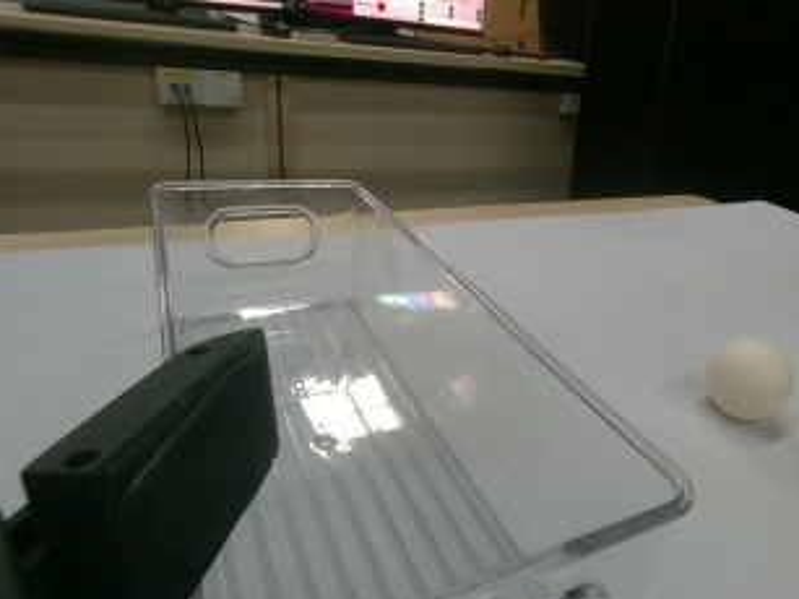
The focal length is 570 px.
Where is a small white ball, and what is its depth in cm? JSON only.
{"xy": [748, 373], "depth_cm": 26.2}
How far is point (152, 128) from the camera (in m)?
1.279
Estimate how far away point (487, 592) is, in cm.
10.2
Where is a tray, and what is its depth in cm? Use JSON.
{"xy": [469, 501], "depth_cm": 21.3}
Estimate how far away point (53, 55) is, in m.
1.137
